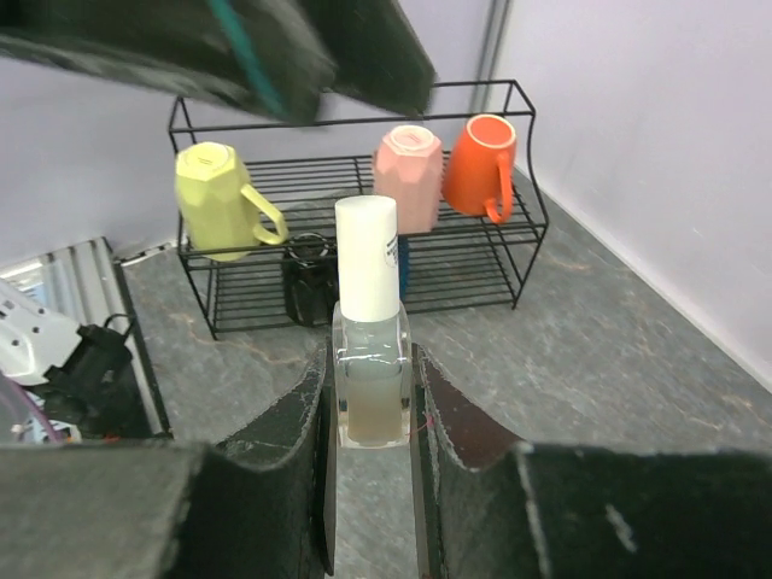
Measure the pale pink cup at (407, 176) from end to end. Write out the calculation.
Physical size ≈ 11.9 cm
Endpoints: (407, 126), (407, 233)
Size in the image = 233 - 126 = 107 px
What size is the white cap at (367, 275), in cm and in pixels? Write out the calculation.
Physical size ≈ 3.2 cm
Endpoints: (365, 195), (369, 321)
Size in the image = √((369 - 365)² + (321 - 195)²) = 126 px
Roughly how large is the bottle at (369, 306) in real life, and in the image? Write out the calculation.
Physical size ≈ 6.6 cm
Endpoints: (362, 195), (378, 448)
Size in the image = √((378 - 362)² + (448 - 195)²) = 254 px
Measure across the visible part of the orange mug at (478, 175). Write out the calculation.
Physical size ≈ 12.0 cm
Endpoints: (477, 215), (481, 115)
Size in the image = √((481 - 477)² + (215 - 115)²) = 100 px
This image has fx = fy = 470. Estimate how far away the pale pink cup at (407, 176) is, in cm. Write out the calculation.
Depth = focal length × physical size / size in the image = 470 × 11.9 / 107 = 52.3 cm
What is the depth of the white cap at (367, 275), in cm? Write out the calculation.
Depth = focal length × physical size / size in the image = 470 × 3.2 / 126 = 11.9 cm
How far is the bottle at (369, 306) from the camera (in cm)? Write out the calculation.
Depth = focal length × physical size / size in the image = 470 × 6.6 / 254 = 12.2 cm
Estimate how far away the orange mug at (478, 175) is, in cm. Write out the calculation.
Depth = focal length × physical size / size in the image = 470 × 12.0 / 100 = 56.4 cm
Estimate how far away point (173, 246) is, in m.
0.742
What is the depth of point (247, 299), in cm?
67.3
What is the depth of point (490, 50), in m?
0.851
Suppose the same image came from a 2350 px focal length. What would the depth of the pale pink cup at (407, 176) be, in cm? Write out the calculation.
Depth = focal length × physical size / size in the image = 2350 × 11.9 / 107 = 261.4 cm
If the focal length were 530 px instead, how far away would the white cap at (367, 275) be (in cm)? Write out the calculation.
Depth = focal length × physical size / size in the image = 530 × 3.2 / 126 = 13.5 cm
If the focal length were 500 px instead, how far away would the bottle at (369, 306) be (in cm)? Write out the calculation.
Depth = focal length × physical size / size in the image = 500 × 6.6 / 254 = 13.0 cm
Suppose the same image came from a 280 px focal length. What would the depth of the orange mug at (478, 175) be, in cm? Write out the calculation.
Depth = focal length × physical size / size in the image = 280 × 12.0 / 100 = 33.6 cm
